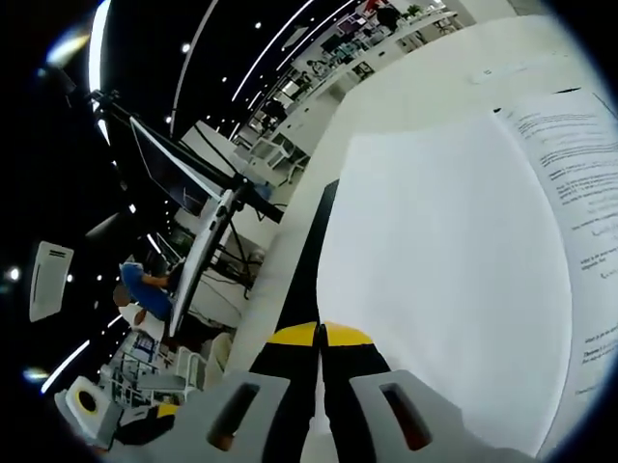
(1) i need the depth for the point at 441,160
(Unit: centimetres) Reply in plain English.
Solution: It's 17.4 cm away.
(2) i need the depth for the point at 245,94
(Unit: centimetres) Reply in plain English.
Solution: It's 432.3 cm away.
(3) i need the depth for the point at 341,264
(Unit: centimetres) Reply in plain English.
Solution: It's 21.4 cm away.
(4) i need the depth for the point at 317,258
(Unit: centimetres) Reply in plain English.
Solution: It's 26.3 cm away.
